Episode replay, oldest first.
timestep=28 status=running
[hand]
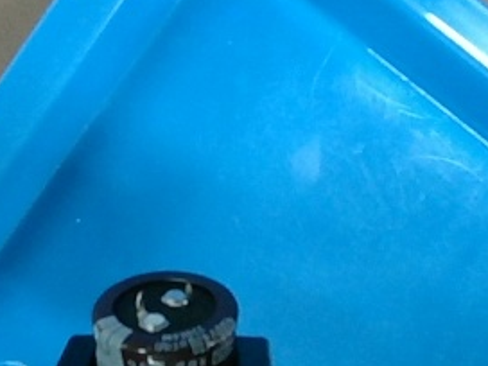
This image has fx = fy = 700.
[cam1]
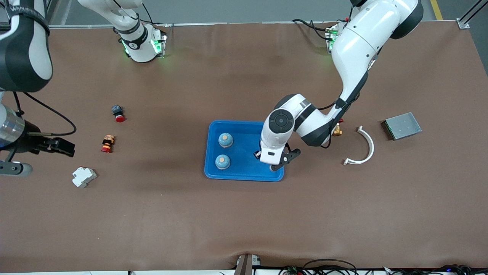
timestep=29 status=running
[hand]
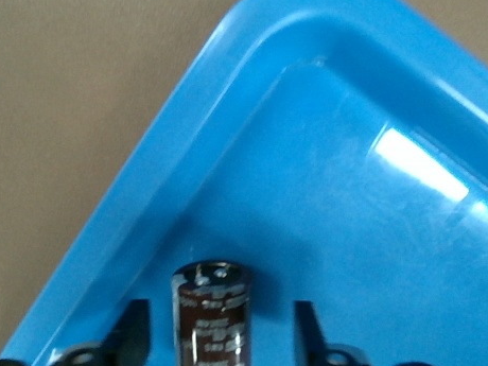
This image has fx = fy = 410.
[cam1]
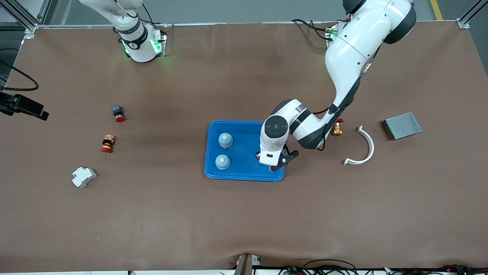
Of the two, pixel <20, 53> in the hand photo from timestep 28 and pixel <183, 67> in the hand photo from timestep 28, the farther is pixel <183, 67> in the hand photo from timestep 28.
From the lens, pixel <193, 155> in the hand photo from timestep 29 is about 5 inches away.
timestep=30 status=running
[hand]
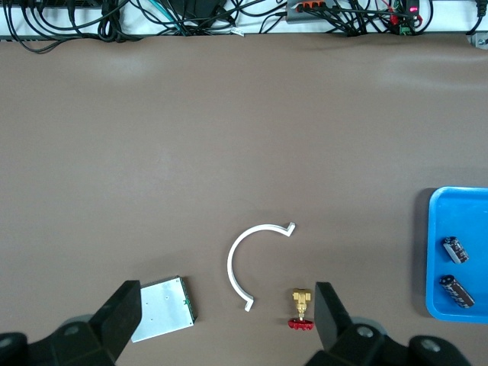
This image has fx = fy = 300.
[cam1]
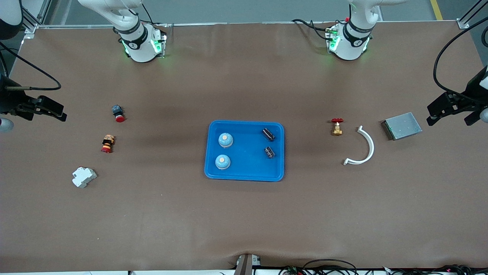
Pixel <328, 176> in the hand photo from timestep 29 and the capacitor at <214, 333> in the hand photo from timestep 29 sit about 3 inches from each other.
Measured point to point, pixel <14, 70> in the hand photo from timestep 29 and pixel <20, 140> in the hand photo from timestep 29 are 1 inch apart.
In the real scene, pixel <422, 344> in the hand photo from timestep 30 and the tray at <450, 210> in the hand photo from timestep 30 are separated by 24 inches, point to point.
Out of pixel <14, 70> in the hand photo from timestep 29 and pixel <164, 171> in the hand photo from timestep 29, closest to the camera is pixel <164, 171> in the hand photo from timestep 29.
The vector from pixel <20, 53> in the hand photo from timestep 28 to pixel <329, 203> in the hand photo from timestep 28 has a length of 4 inches.
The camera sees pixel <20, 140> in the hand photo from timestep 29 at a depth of 6 inches.
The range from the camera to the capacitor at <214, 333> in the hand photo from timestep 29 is 5 inches.
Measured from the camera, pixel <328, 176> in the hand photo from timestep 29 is 6 inches away.
